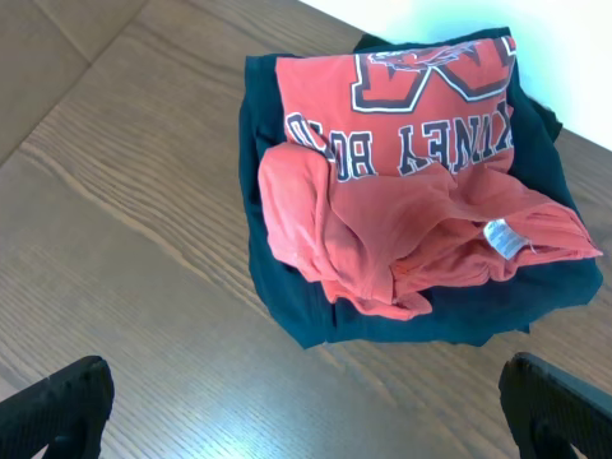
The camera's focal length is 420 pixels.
Tell me the distance from the viewpoint to the navy garment at <293, 293>. Tell me briefly.
=> Depth: 0.313 metres.
Tell me the distance from the viewpoint to the spot at pixel <307, 388>. Tell me briefly.
=> Depth: 0.401 metres.
Tell me the distance from the viewpoint to the spot at pixel <274, 166>. Tell me briefly.
=> Depth: 0.311 metres.
Tell me the distance from the viewpoint to the red shirt at <408, 191>. Tell me briefly.
=> Depth: 0.306 metres.
